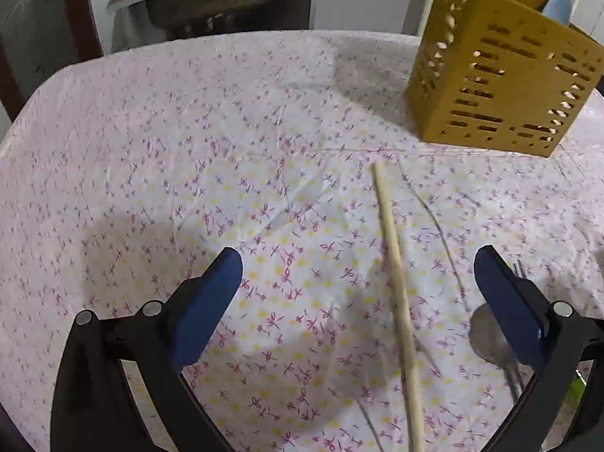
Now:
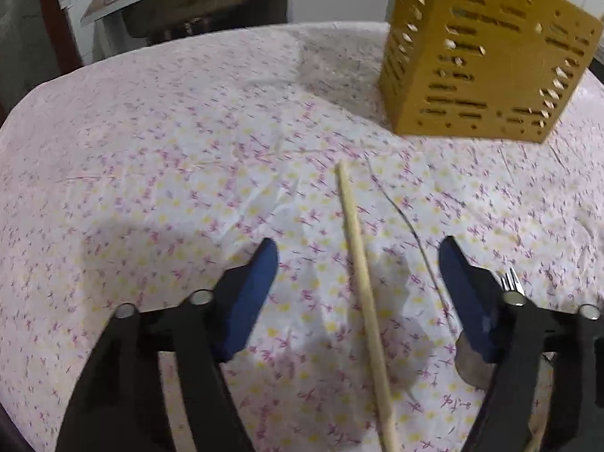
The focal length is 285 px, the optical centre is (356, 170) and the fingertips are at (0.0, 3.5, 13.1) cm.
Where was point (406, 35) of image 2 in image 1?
[437, 53]
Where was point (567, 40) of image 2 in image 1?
[576, 67]
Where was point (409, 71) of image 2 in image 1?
[438, 87]
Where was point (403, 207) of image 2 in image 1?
[428, 203]
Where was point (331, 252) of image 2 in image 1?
[368, 237]
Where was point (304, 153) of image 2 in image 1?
[344, 151]
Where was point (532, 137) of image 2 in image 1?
[539, 150]
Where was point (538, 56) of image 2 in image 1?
[550, 80]
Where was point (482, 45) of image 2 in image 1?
[502, 69]
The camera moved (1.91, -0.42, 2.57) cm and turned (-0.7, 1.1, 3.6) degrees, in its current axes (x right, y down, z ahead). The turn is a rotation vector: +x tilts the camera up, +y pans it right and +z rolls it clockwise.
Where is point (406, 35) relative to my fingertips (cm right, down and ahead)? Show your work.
In image 1: (437, 53)
Lens distortion: too large to triangulate
Estimated depth ≈ 17.4 cm
Right of the camera ≈ 3.3 cm
Down from the camera ≈ -9.1 cm
Offset = (right, down, depth) - fingertips = (3.3, -9.1, 17.4) - (0.0, 3.5, 13.1) = (3.3, -12.6, 4.3) cm
Would closing now pinch that exact spot? no
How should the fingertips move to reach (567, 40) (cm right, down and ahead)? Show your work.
In image 1: (576, 67)
Lens distortion: too large to triangulate
Estimated depth ≈ 14.4 cm
Right of the camera ≈ 15.0 cm
Down from the camera ≈ -9.2 cm
Offset = (right, down, depth) - fingertips = (15.0, -9.2, 14.4) - (0.0, 3.5, 13.1) = (15.0, -12.7, 1.3) cm
Would closing now pinch that exact spot? no
